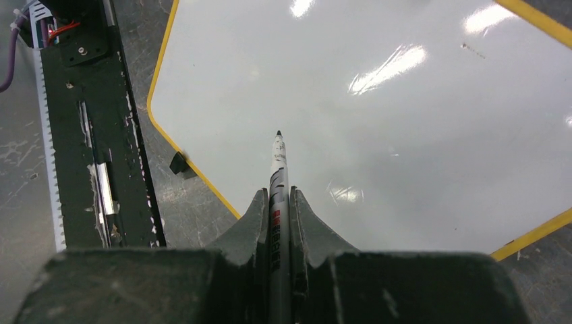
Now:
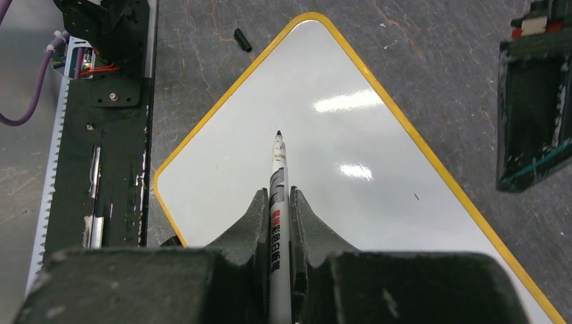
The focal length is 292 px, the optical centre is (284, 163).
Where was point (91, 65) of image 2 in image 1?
[54, 29]
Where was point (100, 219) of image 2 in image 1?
[103, 165]
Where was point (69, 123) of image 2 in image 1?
[51, 88]
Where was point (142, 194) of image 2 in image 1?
[135, 132]
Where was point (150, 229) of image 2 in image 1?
[151, 160]
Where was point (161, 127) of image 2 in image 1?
[136, 67]
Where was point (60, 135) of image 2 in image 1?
[46, 102]
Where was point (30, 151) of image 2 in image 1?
[24, 123]
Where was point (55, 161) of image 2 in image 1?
[48, 126]
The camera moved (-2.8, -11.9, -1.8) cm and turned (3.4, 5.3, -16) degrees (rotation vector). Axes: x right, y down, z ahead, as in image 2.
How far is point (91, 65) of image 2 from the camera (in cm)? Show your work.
In image 1: (54, 29)
Lens distortion: small
With the camera's turn undone = (54, 29) rotated by (-3.4, -5.3, 16) degrees = (63, -23)
Disparity in y = -23 - 65 = -88 px
Pixels from centre = -23 - 163 = -186 px
Depth = (focal length * move down - pixels from centre * move ahead) / disparity = (292 * (-11.9) - (-186) * (-1.8)) / (-88) = (-3474.8 - 334.8) / (-88) = -3809.6 / (-88) = 43.3 cm
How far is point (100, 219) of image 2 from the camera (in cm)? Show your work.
In image 1: (103, 165)
Lens distortion: small
With the camera's turn undone = (103, 165) rotated by (-3.4, -5.3, 16) degrees = (69, 126)
Disparity in y = 126 - 219 = -93 px
Pixels from centre = 126 - 163 = -37 px
Depth = (focal length * move down - pixels from centre * move ahead) / disparity = (292 * (-11.9) - (-37) * (-1.8)) / (-93) = (-3474.8 - 66.6) / (-93) = -3541.4 / (-93) = 38.1 cm
